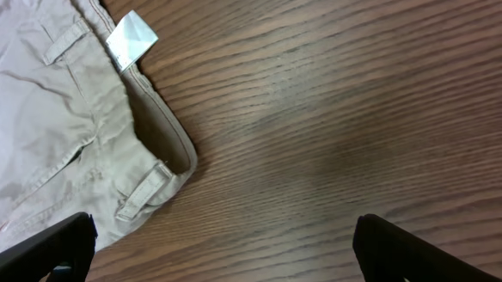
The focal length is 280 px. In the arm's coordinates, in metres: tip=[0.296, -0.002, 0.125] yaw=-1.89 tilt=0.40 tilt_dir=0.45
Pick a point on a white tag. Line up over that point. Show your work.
White tag: at (132, 38)
Where the gripper would land: (272, 146)
Error right in the image: about -0.124 m
Error up in the image: about 0.089 m
Image right, in the arm's axes = (cos(yaw), sin(yaw)) = (cos(-1.89), sin(-1.89)) = (-0.314, -0.949)
Image up, in the arm's axes = (-sin(yaw), cos(yaw)) = (0.949, -0.314)
Move = error right * image right + error up * image up = -0.124 * (-0.314, -0.949) + 0.089 * (0.949, -0.314) = (0.123, 0.090) m
Target = tip + move = (0.296, -0.002) + (0.123, 0.090) = (0.419, 0.088) m
Distance to move = sqrt(0.123^2 + 0.090^2) = 0.152 m
Lined up to begin with (within 0.02 m)? 0.152 >= 0.02, so no
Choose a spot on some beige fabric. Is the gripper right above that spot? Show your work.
Beige fabric: at (52, 158)
Where the gripper would land: (272, 146)
Error right in the image: about -0.208 m
Error up in the image: about -0.024 m
Image right, in the arm's axes = (cos(yaw), sin(yaw)) = (cos(-1.89), sin(-1.89)) = (-0.314, -0.949)
Image up, in the arm's axes = (-sin(yaw), cos(yaw)) = (0.949, -0.314)
Move = error right * image right + error up * image up = -0.208 * (-0.314, -0.949) + (-0.024) * (0.949, -0.314) = (0.043, 0.205) m
Target = tip + move = (0.296, -0.002) + (0.043, 0.205) = (0.339, 0.203) m
Distance to move = sqrt(0.043^2 + 0.205^2) = 0.209 m
Lined up (within 0.02 m)? 0.209 >= 0.02, so no
